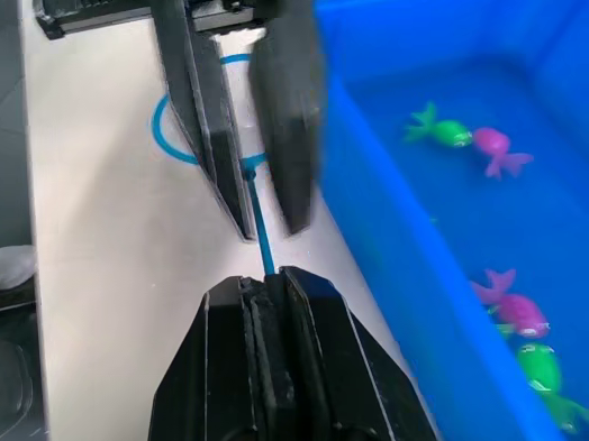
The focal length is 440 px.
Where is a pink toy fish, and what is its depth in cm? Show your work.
Location: (494, 144)
Edges: (473, 138), (518, 173)
Apparent size = √((518 − 473)² + (173 − 138)²) = 57 px
True size ≈ 3.2 cm
Depth = focal length × true size ÷ apparent size = 440 × 3.2 ÷ 57 = 24.7 cm
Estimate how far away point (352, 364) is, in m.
0.06
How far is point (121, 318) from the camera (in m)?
0.23
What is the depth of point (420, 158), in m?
0.25
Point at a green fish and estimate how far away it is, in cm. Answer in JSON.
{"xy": [536, 358], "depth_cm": 18.9}
